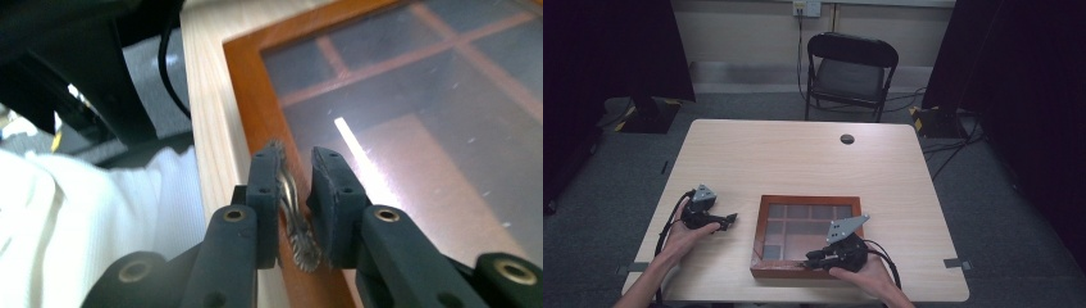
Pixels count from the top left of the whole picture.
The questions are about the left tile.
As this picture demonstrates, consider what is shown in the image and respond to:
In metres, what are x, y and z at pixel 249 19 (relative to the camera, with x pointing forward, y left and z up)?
(0.321, 0.024, 0.155)

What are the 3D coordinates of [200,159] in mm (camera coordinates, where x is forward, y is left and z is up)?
(224, 57, -5)

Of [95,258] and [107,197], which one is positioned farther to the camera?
[107,197]

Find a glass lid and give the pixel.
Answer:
[410, 116]

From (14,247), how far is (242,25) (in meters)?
0.29

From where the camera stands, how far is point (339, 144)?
18.7cm

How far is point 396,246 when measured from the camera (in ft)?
0.20

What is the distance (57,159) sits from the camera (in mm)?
293

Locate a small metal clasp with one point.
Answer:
(291,205)

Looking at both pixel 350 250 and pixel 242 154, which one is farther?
pixel 242 154

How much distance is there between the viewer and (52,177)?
258mm

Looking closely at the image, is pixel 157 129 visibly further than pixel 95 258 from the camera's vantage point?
Yes

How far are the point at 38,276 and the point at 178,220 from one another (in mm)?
108

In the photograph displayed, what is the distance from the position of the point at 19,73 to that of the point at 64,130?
0.44 meters

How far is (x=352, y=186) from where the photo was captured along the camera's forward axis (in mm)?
81

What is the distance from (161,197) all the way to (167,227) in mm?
40

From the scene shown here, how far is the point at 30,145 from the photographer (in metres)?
1.45

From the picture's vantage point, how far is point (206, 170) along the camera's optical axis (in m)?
0.22

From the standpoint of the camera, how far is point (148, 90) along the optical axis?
147.5 cm
